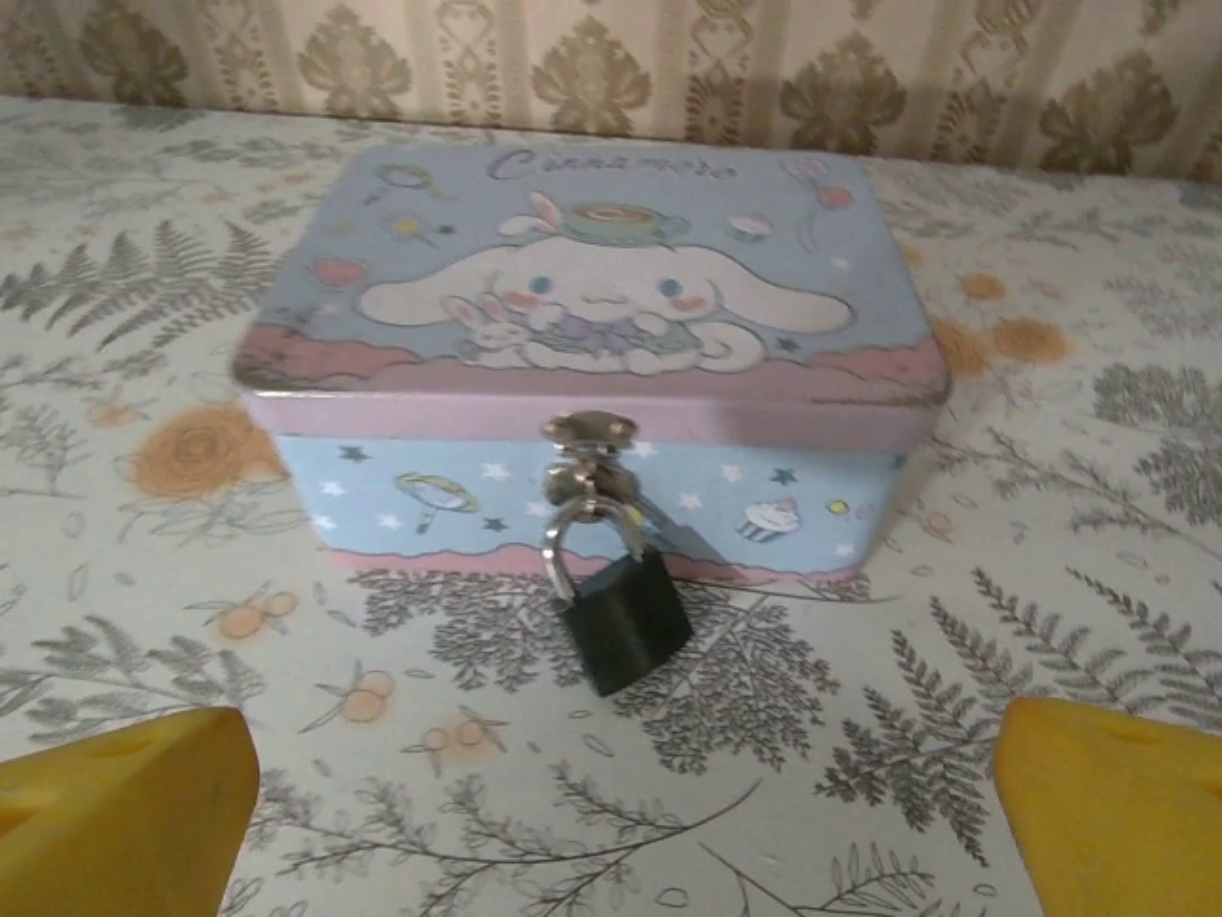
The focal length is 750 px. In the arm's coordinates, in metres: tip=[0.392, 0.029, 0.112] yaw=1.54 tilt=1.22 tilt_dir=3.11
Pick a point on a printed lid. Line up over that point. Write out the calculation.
Printed lid: pixel (715, 295)
Where the gripper would land: below the image
Error right in the image ≈ 0.026 m
Error up in the image ≈ 0.130 m
Image right, in the arm's axes = (cos(yaw), sin(yaw)) = (cos(1.54), sin(1.54)) = (0.031, 1.000)
Image up, in the arm's axes = (-sin(yaw), cos(yaw)) = (-1.000, 0.031)
Move = error right × image right + error up × image up = 0.026 × (0.031, 1.000) + 0.130 × (-1.000, 0.031) = (-0.129, 0.030) m
New position = tip + move = (0.392, 0.029) + (-0.129, 0.030) = (0.263, 0.059) m
Distance to move = √((-0.129)² + 0.030²) = 0.132 m
Lined up already (within 0.02 m)? 0.132 ≥ 0.02, so no
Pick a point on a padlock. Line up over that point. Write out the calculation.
Padlock: pixel (625, 619)
Where the gripper would land: below the image
Error right in the image ≈ 0.002 m
Error up in the image ≈ 0.066 m
Image right, in the arm's axes = (cos(yaw), sin(yaw)) = (cos(1.54), sin(1.54)) = (0.031, 1.000)
Image up, in the arm's axes = (-sin(yaw), cos(yaw)) = (-1.000, 0.031)
Move = error right × image right + error up × image up = 0.002 × (0.031, 1.000) + 0.066 × (-1.000, 0.031) = (-0.066, 0.004) m
New position = tip + move = (0.392, 0.029) + (-0.066, 0.004) = (0.326, 0.033) m
Distance to move = √((-0.066)² + 0.004²) = 0.066 m
Lined up already (within 0.02 m)? 0.066 ≥ 0.02, so no
